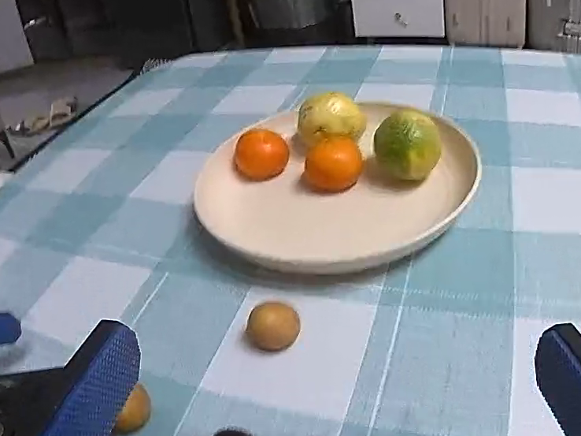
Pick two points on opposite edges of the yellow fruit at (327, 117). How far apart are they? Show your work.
Physical size ≈ 5.0 cm
Opposite edges: (298, 122), (363, 113)
Apparent size = √((363 - 298)² + (122 - 113)²) = 66 px
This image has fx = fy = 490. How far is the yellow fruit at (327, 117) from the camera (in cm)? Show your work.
Depth = focal length · physical size / apparent size = 490 · 5.0 / 66 = 37.1 cm
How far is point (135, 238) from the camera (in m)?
0.332
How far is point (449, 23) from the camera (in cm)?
163.7
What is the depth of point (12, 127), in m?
1.851
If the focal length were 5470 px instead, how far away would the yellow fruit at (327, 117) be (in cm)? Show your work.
Depth = focal length · physical size / apparent size = 5470 · 5.0 / 66 = 414.4 cm
